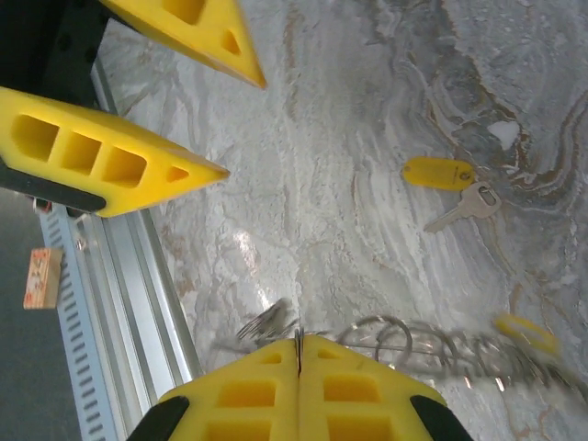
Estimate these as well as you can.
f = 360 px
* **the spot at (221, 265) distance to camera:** 30.8 cm.
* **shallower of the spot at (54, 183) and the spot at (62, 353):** The spot at (54, 183).
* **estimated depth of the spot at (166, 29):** 9.9 cm.
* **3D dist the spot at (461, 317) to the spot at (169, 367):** 23.8 cm.
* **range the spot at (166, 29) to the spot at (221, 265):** 23.0 cm.
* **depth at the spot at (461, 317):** 23.6 cm.
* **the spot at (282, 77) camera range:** 32.8 cm.
